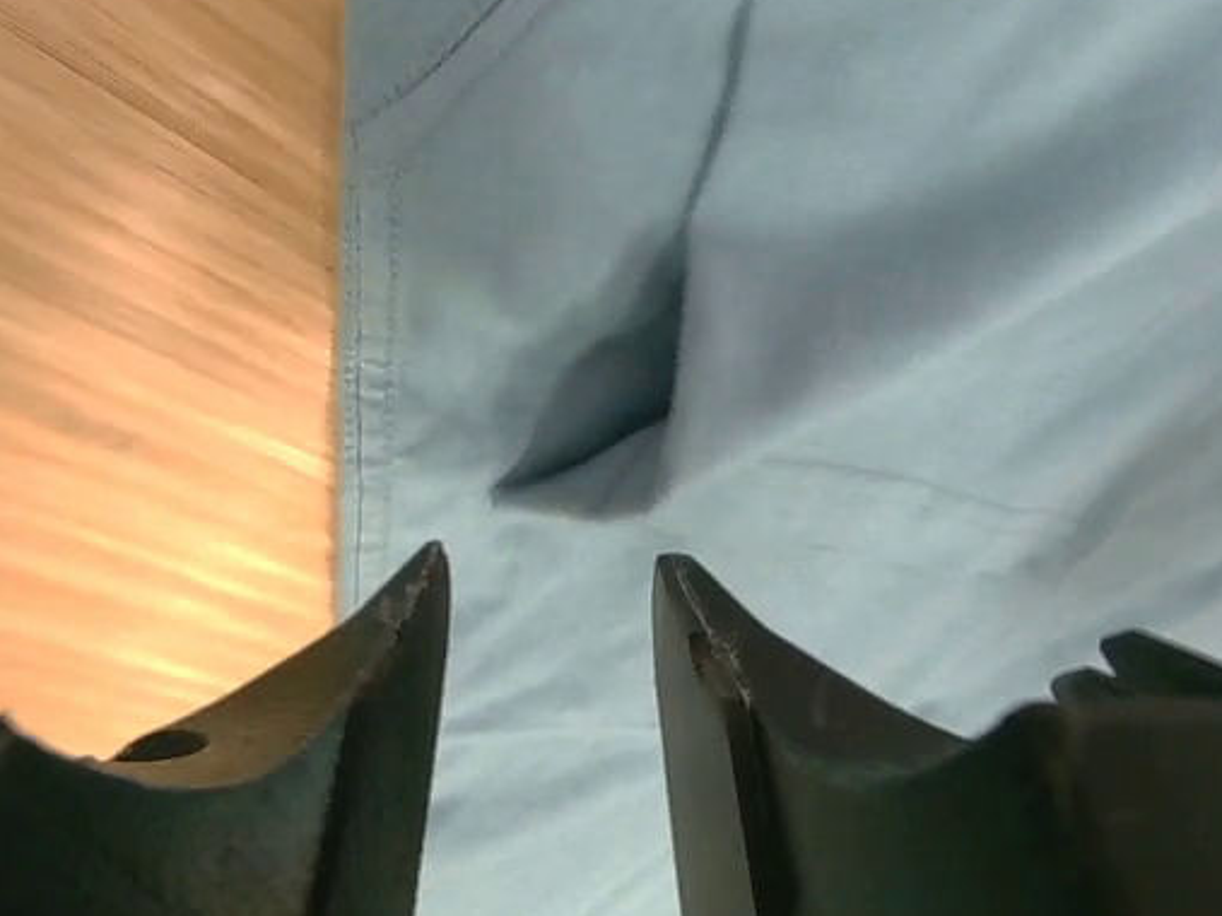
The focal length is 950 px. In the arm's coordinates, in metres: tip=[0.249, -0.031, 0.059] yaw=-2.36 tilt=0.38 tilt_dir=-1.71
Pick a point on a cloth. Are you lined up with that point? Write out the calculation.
Cloth: at (847, 235)
Where the gripper would land: (484, 404)
Offset right in the picture ~ 0.073 m
Offset up in the picture ~ 0.026 m
Picture right, in the arm's axes = (cos(yaw), sin(yaw)) = (cos(-2.36), sin(-2.36)) = (-0.710, -0.704)
Picture up, in the arm's axes = (-sin(yaw), cos(yaw)) = (0.704, -0.710)
Move = offset right * picture right + offset up * picture up = 0.073 * (-0.710, -0.704) + 0.026 * (0.704, -0.710) = (-0.034, -0.070) m
Target = tip + move = (0.249, -0.031) + (-0.034, -0.070) = (0.215, -0.101) m
Length of the move = sqrt((-0.034)**2 + (-0.070)**2) = 0.078 m
Lined up (within 0.02 m)? 0.078 >= 0.02, so no
